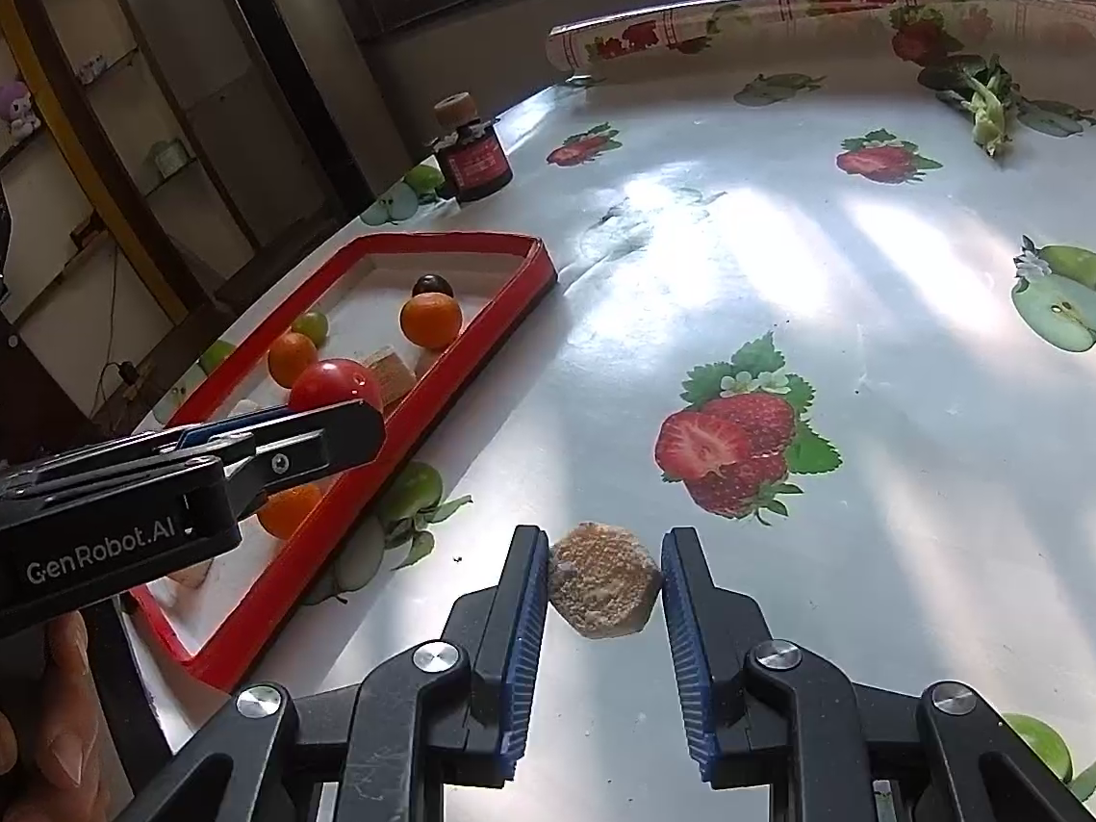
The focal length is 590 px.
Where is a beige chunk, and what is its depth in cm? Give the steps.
Pixel: (605, 581)
Endpoints: (596, 639), (611, 525)
Size in pixels = √((611 − 596)² + (639 − 525)²) = 115 px
Real size ≈ 2.4 cm
Distance from the camera = focal length × real size / size in pixels = 590 × 2.4 / 115 = 12.3 cm
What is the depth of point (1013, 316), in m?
0.231
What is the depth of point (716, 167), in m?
0.409
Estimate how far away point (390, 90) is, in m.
1.974
